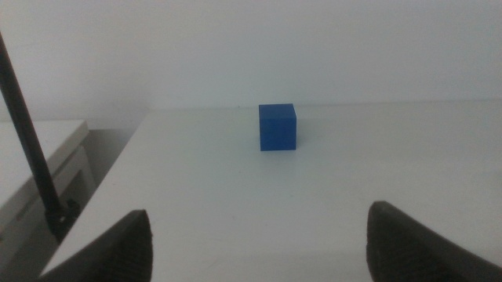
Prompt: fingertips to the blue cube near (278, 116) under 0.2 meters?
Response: no

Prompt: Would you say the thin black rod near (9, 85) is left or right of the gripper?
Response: left

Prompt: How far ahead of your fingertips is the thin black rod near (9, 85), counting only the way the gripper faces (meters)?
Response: 0.317

